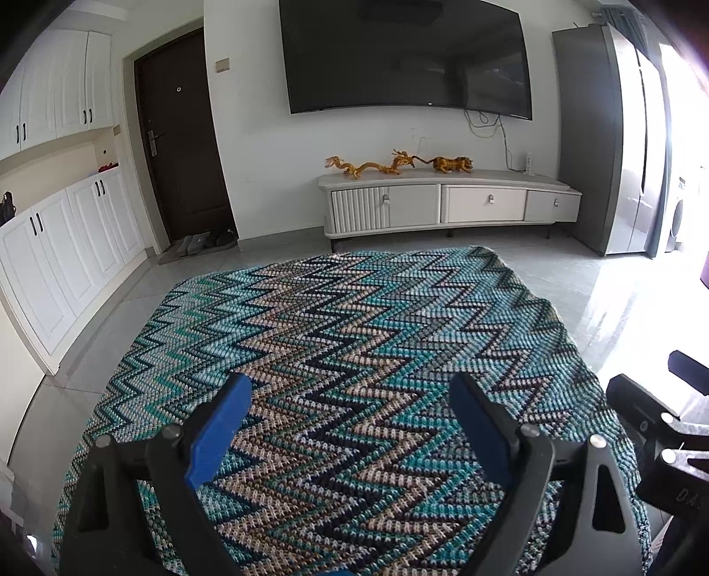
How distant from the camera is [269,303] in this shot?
357 millimetres

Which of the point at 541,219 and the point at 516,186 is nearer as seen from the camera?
the point at 516,186

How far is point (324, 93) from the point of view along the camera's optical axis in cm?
115.7

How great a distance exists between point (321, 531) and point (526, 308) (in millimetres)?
315

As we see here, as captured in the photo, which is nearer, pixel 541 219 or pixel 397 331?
pixel 397 331

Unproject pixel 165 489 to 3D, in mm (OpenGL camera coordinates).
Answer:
(-46, -47, -42)

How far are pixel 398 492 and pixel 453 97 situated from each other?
5.867ft

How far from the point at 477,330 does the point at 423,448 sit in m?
0.149

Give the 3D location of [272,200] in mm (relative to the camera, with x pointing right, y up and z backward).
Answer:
(-478, 600, -1549)

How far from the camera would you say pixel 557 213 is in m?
1.406

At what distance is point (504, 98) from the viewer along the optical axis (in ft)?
3.863

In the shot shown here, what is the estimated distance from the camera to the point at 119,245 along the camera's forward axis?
1.606 m

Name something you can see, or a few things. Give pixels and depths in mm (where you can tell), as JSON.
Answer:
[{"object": "low white TV cabinet", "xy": [448, 204], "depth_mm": 1367}, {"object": "dark door", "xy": [181, 137], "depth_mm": 1670}, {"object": "grey fridge", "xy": [597, 142]}, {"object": "large TV", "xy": [408, 58]}]

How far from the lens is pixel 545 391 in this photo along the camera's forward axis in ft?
0.638

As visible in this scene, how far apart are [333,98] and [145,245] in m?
2.063

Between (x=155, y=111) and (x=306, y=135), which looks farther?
(x=155, y=111)

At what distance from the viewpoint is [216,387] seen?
245 millimetres

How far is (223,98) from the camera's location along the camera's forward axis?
3.742 ft
